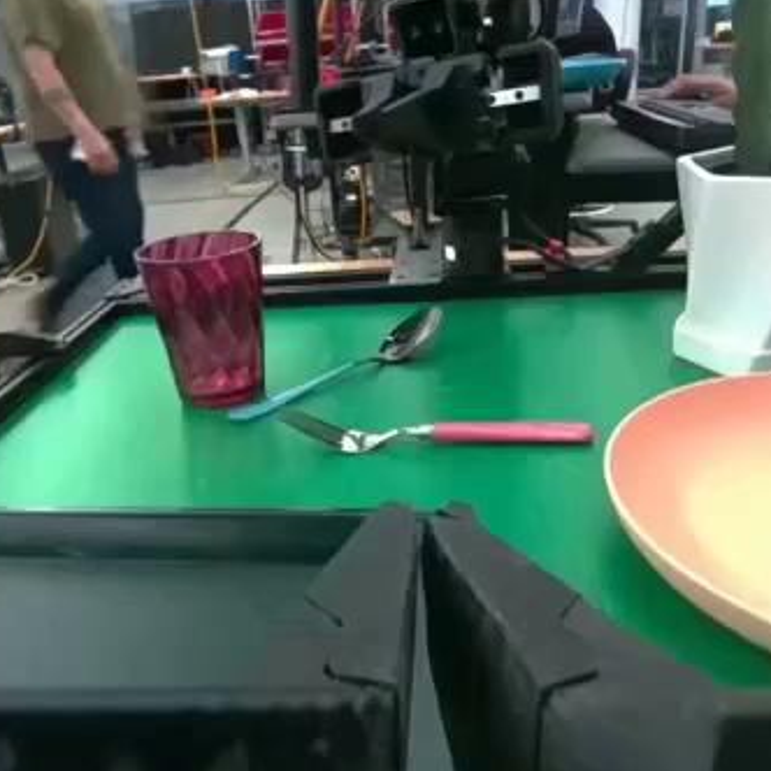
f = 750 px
Measuring sideways from the cup, which edge of the frame, left or right, could a ruler reach in the shortest distance? left
Looking at a transparency of this image from the side where it reads correctly, is the cup to the left or right? left
